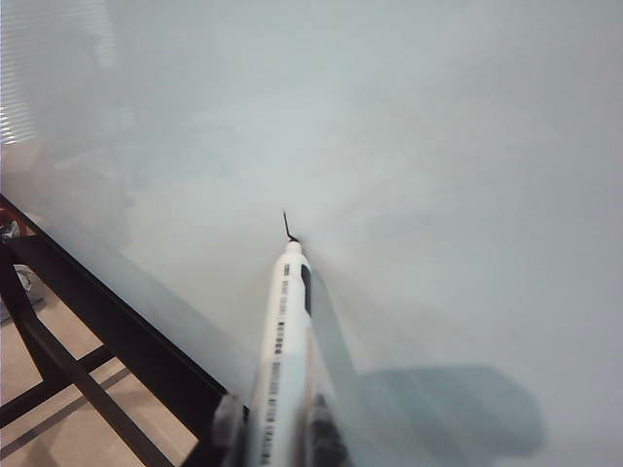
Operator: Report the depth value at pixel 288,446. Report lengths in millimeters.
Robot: About 80 mm.
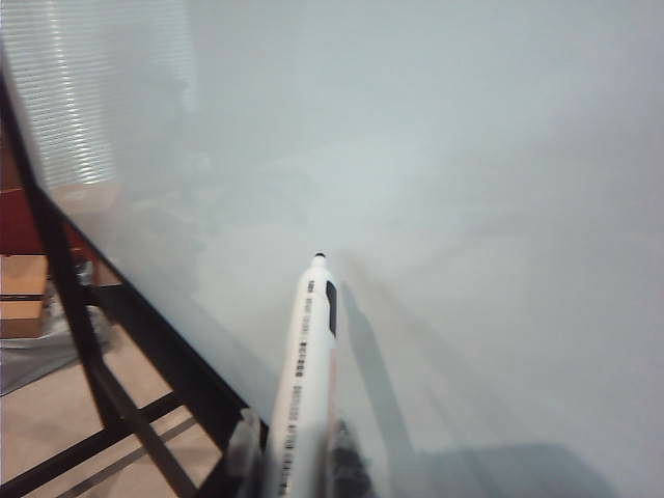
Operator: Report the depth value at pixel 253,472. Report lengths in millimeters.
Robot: About 83 mm.
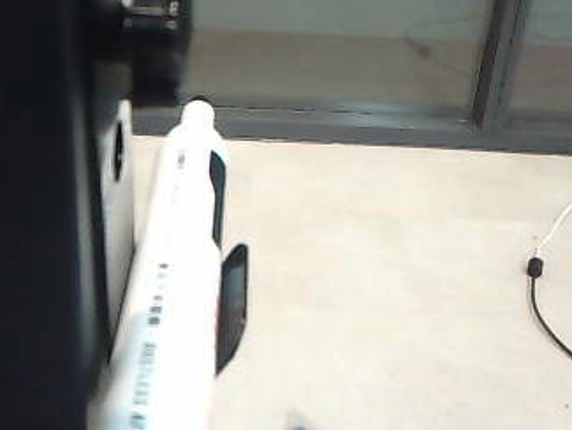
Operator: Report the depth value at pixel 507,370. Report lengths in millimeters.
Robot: About 1360 mm.
